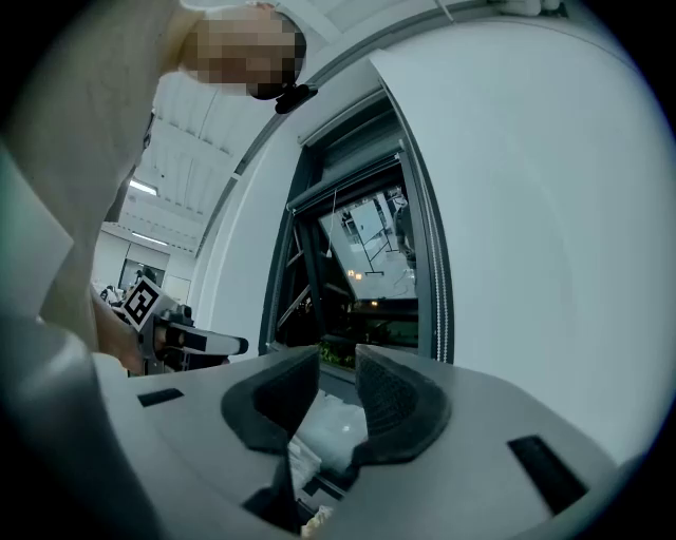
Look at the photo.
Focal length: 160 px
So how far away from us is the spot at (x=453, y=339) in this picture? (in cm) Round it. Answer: around 25 centimetres
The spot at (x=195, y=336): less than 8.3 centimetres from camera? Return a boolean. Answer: false
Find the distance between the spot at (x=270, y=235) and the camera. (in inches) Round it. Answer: around 33 inches
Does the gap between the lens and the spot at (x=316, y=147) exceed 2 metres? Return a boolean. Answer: false
